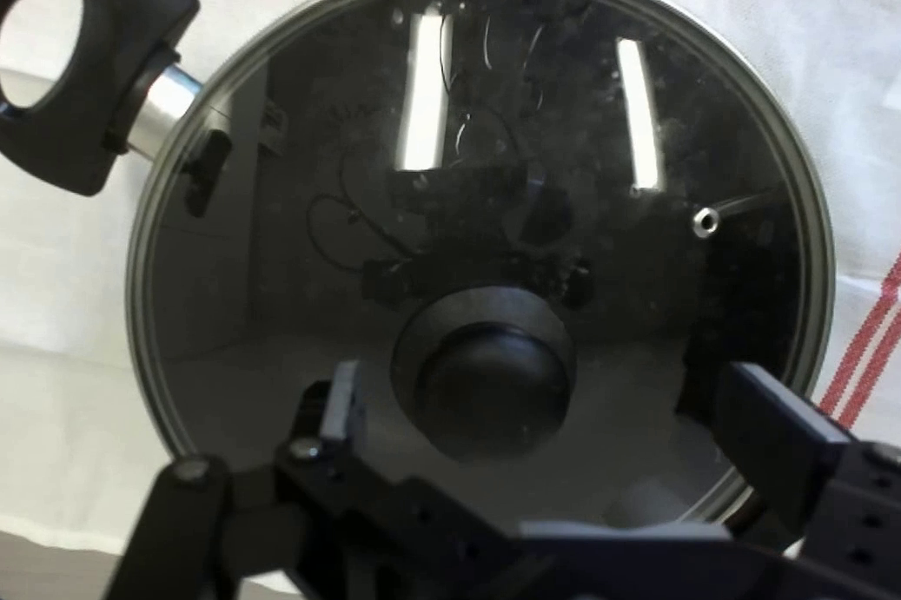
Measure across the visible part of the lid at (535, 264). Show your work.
Physical size ≈ 23.1 cm
Edges: (132, 264), (831, 264)
Size in pixels = 831 - 132 = 699 px
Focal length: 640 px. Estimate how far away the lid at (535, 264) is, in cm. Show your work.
Depth = focal length * physical size / size in pixels = 640 * 23.1 / 699 = 21.2 cm
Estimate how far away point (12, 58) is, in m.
0.300
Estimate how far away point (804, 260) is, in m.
0.209
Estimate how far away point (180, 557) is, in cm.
8.9
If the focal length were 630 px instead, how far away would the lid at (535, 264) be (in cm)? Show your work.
Depth = focal length * physical size / size in pixels = 630 * 23.1 / 699 = 20.8 cm
